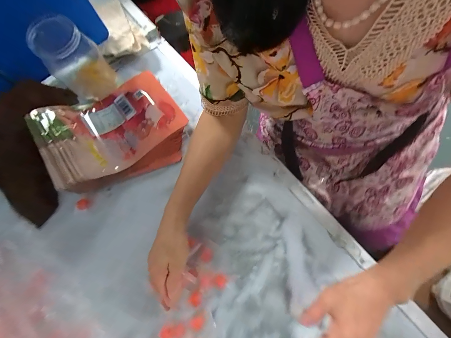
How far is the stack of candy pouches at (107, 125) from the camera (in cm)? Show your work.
Endpoints: (41, 157), (181, 109)
Actual size ≈ 28.2 cm
Size in pixels = √((181 - 41)² + (157 - 109)²) = 148 px
Focal length ≈ 210 px
Depth = focal length · actual size / size in pixels = 210 · 28.2 / 148 = 40.0 cm
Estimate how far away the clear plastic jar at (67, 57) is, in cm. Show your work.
Endpoints: (35, 20), (109, 94)
Actual size ≈ 19.9 cm
Size in pixels = √((109 - 35)² + (94 - 20)²) = 105 px
Depth = focal length · actual size / size in pixels = 210 · 19.9 / 105 = 39.8 cm
